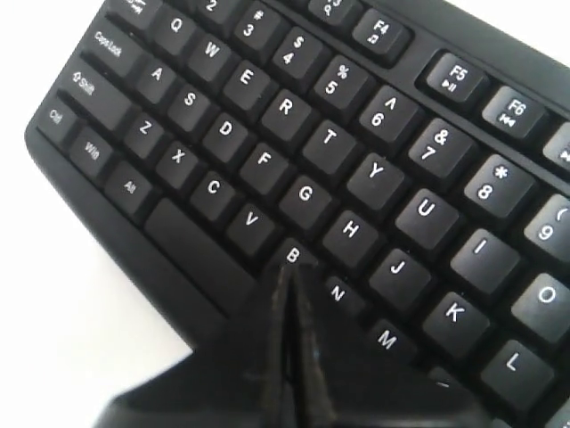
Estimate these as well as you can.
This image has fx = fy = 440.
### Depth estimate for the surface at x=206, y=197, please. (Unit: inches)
6.2 in.

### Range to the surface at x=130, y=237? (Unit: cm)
17.2 cm.

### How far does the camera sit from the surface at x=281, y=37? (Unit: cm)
15.4 cm.

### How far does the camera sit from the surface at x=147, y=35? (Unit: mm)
173 mm.

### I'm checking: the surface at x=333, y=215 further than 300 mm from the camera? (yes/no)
No.

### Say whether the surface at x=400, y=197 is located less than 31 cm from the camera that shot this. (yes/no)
Yes.

